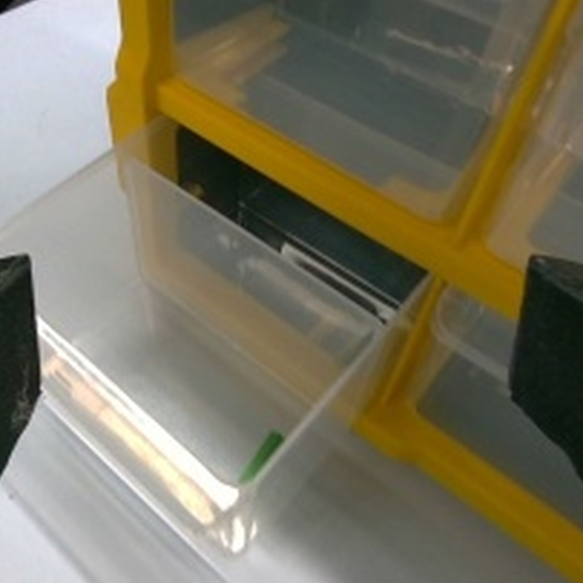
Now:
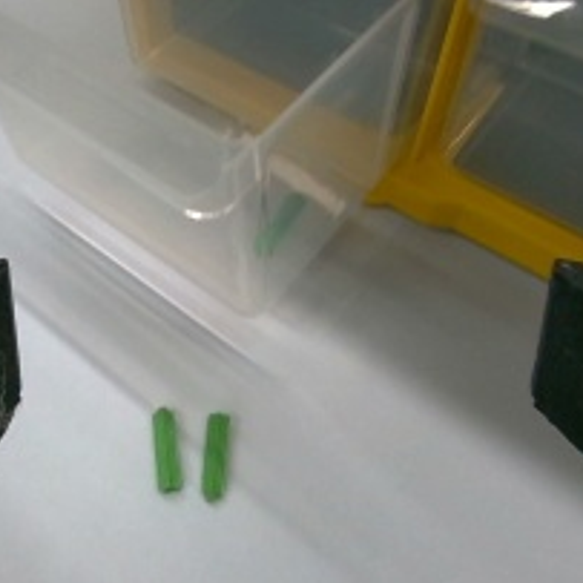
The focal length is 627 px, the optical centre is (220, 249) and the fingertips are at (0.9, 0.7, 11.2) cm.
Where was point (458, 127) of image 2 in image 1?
[419, 384]
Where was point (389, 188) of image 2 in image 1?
[362, 429]
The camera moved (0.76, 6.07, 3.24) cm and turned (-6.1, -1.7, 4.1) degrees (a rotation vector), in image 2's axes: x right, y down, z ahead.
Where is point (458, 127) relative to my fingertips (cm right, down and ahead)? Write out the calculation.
Match in image 1: (419, 384)
Lens distortion: small
Corrected for the turn = (419, 384) rotated by (6.1, 1.7, -4.1) degrees = (443, 301)
Disparity in y = 301 - 127 = 174 px
Pixels from centre = 301 - 249 = 52 px
Depth = (focal length * move down - pixels from centre * move ahead) / disparity = (627 * 6.07 - 52 * 3.24) / 174 = (3805.89 - 168.48) / 174 = 3637.41 / 174 = 20.9 cm
Right of the camera = (x - centre x) * depth / focal length = (458 - 220) * 20.9 / 627 = 7.9 cm
Down from the camera = (y - centre y) * depth / focal length = (127 - 249) * 20.9 / 627 = -4.1 cm
From the fingertips = (right, down, depth) - fingertips = (7.9, -4.1, 20.9) - (0.9, 0.7, 11.2) = (7.0, -4.8, 9.7) cm
Would closing now pinch that exact spot? no
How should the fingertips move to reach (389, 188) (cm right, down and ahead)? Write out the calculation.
Match in image 1: (362, 429)
Lens distortion: small
Corrected for the turn = (362, 429) rotated by (6.1, 1.7, -4.1) degrees = (388, 349)
Disparity in y = 349 - 188 = 161 px
Pixels from centre = 349 - 249 = 100 px
Depth = (focal length * move down - pixels from centre * move ahead) / disparity = (627 * 6.07 - 100 * 3.24) / 161 = (3805.89 - 324) / 161 = 3481.89 / 161 = 21.6 cm
Right of the camera = (x - centre x) * depth / focal length = (389 - 220) * 21.6 / 627 = 5.8 cm
Down from the camera = (y - centre y) * depth / focal length = (188 - 249) * 21.6 / 627 = -2.1 cm
From the fingertips = (right, down, depth) - fingertips = (5.8, -2.1, 21.6) - (0.9, 0.7, 11.2) = (4.9, -2.8, 10.4) cm
Would closing now pinch that exact spot? no
